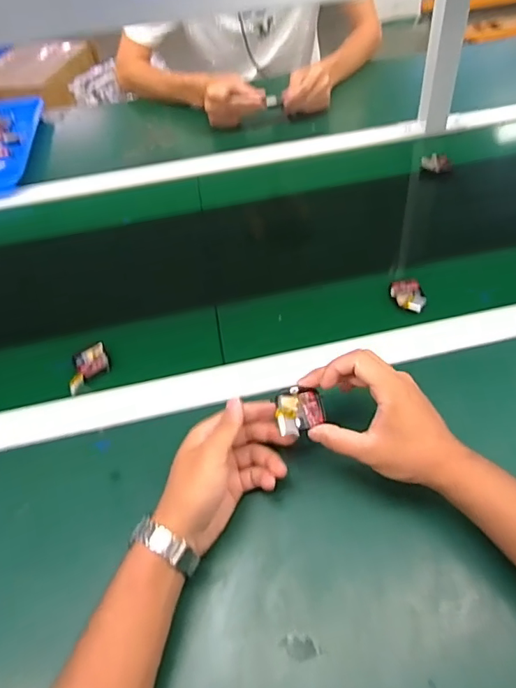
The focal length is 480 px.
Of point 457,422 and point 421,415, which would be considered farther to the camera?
point 457,422

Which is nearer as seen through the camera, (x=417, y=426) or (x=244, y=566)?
(x=417, y=426)

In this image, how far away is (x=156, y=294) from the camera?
51.00 inches

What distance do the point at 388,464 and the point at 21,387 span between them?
0.544m

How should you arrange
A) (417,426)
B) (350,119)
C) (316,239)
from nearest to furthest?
(417,426)
(350,119)
(316,239)

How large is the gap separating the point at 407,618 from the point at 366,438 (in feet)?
0.462

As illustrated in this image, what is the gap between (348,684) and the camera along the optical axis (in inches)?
15.28

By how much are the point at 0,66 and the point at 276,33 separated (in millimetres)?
1853

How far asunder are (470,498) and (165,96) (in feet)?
2.845

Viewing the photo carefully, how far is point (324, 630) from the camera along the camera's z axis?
40.6 cm

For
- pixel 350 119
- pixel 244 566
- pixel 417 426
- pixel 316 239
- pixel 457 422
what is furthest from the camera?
pixel 316 239

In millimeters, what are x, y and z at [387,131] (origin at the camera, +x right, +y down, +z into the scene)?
(230, -378, 803)

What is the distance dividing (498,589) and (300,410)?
0.208 meters

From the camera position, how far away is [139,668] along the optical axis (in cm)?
36.7

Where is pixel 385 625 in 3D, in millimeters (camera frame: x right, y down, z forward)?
(101, 217, 404)

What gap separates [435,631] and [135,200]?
1032 millimetres

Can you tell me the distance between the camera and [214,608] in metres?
0.418

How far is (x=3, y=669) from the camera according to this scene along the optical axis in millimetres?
447

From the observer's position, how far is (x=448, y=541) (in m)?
0.424

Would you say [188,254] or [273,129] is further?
[188,254]

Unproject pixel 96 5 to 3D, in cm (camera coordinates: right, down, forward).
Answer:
(-30.8, -64.6, 86.4)

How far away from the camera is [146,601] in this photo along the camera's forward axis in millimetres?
377

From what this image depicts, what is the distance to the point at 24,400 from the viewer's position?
28.27 inches
